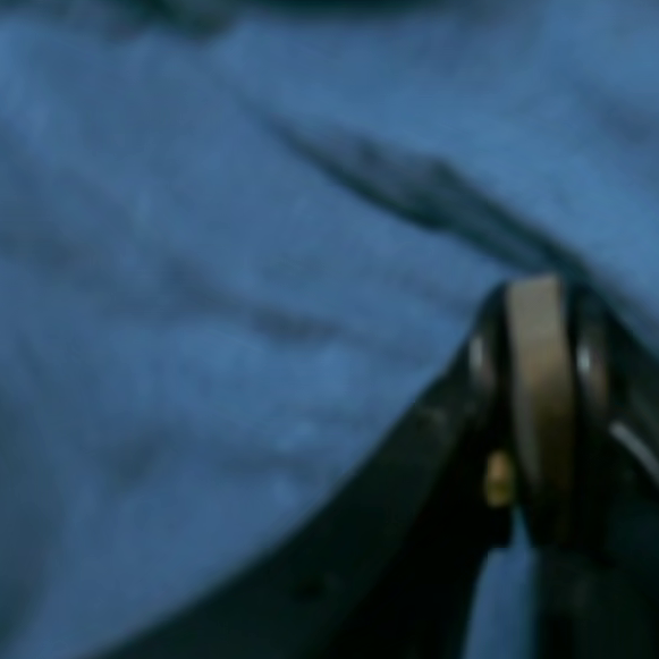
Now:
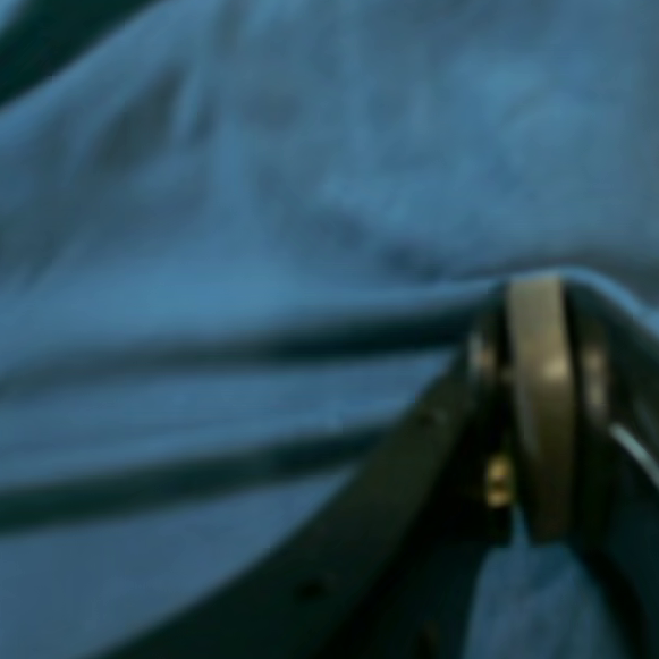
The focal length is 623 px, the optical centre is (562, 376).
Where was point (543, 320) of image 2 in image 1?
moved
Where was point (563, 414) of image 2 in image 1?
moved
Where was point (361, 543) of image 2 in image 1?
on the gripper
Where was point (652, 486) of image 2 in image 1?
on the gripper
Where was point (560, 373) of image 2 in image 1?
moved
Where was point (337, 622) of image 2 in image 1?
on the gripper
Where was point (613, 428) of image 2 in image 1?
on the gripper
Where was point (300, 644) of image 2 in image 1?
on the gripper
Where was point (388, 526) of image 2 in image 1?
on the gripper
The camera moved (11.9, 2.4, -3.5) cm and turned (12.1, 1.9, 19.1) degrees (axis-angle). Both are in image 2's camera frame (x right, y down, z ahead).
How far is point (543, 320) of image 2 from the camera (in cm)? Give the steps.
Same point in image 1: it moved, so can't triangulate
Depth ≈ 9.7 cm
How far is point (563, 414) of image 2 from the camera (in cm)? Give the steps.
Same point in image 1: it moved, so can't triangulate
Depth ≈ 9.3 cm
